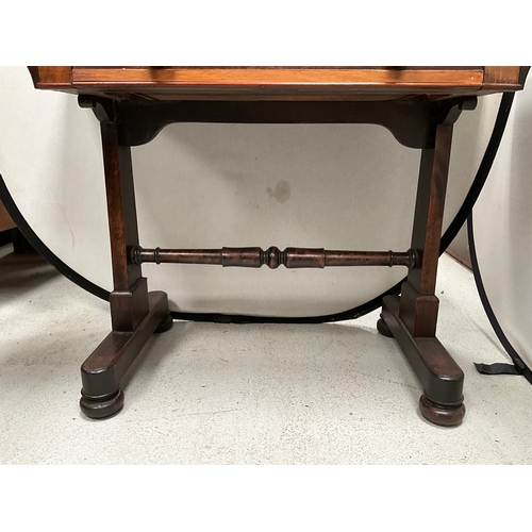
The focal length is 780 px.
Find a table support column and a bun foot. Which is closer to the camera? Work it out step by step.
Table support column: pixel (422, 296), depth ≈ 152.5 cm
Bun foot: pixel (442, 412), depth ≈ 138.2 cm
Compare the depths: 138.2 < 152.5
Answer: bun foot
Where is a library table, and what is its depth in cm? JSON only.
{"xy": [276, 100], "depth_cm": 151.1}
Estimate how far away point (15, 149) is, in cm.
180.8
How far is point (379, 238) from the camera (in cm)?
178.5
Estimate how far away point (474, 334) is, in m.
1.768
